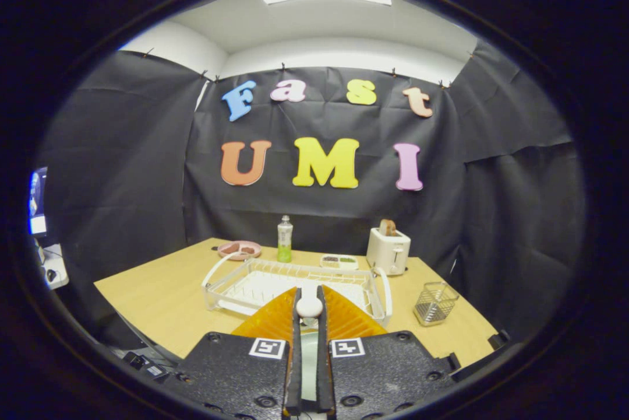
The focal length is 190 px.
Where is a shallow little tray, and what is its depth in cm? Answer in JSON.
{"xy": [339, 261], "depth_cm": 77.0}
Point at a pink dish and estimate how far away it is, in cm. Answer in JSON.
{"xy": [239, 245], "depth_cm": 84.0}
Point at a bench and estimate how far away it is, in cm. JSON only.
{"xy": [165, 297], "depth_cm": 33.5}
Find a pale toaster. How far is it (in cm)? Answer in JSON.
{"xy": [388, 251], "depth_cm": 62.8}
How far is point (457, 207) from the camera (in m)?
0.905
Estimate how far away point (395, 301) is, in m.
0.443
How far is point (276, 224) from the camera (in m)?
1.007
